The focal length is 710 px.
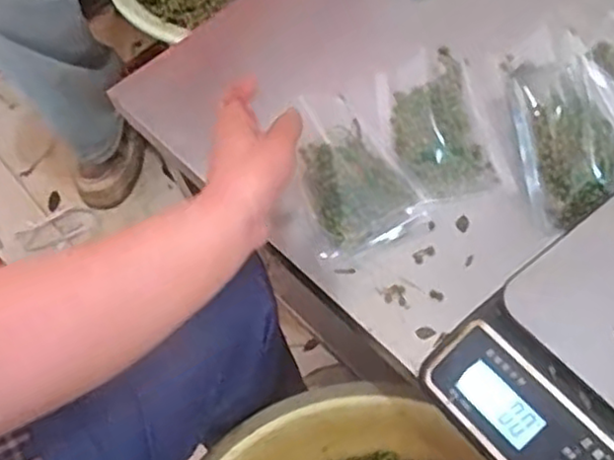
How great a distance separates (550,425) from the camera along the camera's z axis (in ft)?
1.451

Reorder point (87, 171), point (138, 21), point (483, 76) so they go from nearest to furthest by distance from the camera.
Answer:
1. point (483, 76)
2. point (138, 21)
3. point (87, 171)

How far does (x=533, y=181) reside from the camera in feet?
1.841

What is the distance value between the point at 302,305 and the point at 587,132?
39.2cm

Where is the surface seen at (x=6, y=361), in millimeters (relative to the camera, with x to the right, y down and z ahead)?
(-164, 72, 386)

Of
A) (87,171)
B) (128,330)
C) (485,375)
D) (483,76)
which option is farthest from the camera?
(87,171)

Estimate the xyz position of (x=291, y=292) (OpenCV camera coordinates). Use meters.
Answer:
(-0.018, 0.074, 0.828)

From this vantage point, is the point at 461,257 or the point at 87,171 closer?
the point at 461,257

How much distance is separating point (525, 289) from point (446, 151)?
0.160m

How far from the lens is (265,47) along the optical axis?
0.851m

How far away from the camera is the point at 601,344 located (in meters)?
0.442

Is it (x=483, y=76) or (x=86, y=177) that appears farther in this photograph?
(x=86, y=177)

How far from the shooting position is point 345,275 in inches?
21.76

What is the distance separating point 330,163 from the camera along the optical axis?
0.566 m

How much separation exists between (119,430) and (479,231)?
12.35 inches

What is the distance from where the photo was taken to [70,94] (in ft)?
3.436

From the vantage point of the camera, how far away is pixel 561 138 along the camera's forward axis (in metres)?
0.549

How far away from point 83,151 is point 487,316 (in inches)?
33.05

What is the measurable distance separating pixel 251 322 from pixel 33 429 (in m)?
0.168

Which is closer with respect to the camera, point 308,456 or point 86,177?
point 308,456

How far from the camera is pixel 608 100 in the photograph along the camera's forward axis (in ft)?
1.852

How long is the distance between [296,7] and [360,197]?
0.369 meters

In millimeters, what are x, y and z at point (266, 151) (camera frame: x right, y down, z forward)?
(-27, -51, 469)
